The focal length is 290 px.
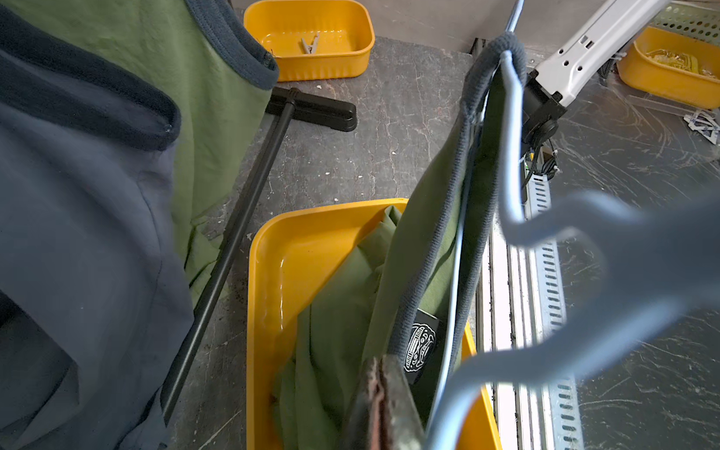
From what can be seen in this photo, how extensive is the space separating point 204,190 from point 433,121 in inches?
16.97

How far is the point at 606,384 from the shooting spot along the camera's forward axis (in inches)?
15.37

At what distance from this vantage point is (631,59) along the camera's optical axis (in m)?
0.595

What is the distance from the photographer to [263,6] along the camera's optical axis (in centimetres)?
58.8

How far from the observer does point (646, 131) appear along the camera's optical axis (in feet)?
1.908

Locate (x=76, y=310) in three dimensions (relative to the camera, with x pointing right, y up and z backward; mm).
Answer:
(-172, -48, -193)

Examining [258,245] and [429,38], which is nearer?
[258,245]

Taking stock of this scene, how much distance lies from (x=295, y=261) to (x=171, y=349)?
6.55 inches

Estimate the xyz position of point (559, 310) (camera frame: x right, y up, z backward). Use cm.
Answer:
(29.8, -11.9, -42.7)

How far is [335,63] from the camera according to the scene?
559mm

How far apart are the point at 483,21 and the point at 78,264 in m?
0.798

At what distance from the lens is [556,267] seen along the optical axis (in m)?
0.454

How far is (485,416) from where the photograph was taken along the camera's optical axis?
312 mm

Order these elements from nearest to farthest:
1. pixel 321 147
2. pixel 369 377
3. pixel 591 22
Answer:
pixel 369 377
pixel 591 22
pixel 321 147

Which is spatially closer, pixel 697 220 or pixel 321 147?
pixel 697 220

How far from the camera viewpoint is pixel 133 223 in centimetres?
20.1

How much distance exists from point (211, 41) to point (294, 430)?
1.073 feet

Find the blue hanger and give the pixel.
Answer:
(510, 141)
